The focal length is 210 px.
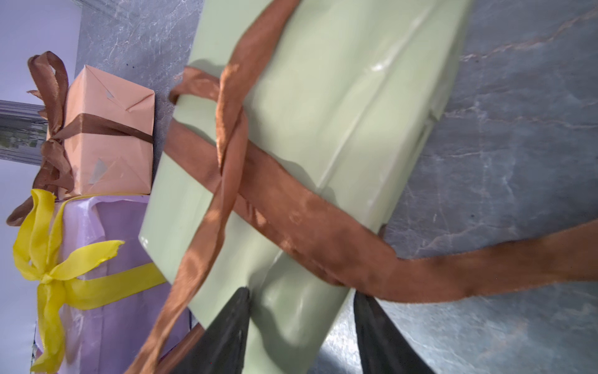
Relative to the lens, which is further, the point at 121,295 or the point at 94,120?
the point at 94,120

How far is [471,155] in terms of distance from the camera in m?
0.108

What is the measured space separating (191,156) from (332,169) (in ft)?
0.250

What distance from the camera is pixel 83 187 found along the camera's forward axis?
0.201 meters

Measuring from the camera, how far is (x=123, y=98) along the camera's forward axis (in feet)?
0.773

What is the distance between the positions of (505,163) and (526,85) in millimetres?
35

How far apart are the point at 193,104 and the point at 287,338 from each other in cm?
11.2

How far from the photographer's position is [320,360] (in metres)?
0.142

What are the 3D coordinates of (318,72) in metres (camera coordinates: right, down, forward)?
(0.007, -0.038, 0.079)

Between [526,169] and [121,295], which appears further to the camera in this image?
[121,295]

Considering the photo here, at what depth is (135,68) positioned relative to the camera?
0.996 ft

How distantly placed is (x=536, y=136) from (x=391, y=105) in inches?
3.28

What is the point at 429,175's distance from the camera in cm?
11.6

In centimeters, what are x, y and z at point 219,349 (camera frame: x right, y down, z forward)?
(-2.4, 4.6, 6.2)

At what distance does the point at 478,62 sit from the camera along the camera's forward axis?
0.355ft

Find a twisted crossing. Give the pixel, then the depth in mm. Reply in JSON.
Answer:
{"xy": [230, 129], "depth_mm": 85}

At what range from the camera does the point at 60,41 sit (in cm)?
45.2

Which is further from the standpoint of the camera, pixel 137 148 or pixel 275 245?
pixel 137 148
